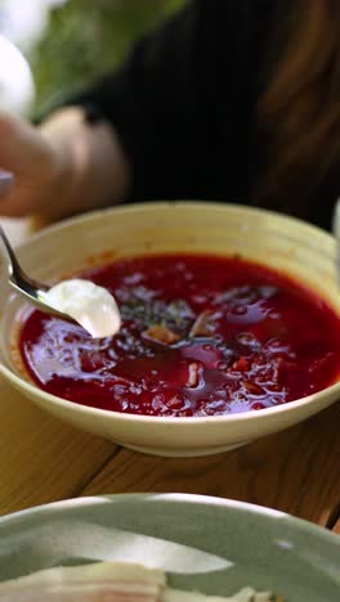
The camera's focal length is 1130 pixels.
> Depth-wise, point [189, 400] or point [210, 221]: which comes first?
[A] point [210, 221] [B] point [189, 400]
B
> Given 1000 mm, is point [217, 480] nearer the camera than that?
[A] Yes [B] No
A
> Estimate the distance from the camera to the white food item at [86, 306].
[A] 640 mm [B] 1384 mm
A
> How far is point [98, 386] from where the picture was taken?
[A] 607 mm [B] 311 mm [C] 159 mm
A
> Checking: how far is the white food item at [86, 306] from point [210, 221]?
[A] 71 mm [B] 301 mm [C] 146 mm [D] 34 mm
C
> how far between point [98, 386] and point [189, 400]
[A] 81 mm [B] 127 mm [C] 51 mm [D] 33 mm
C
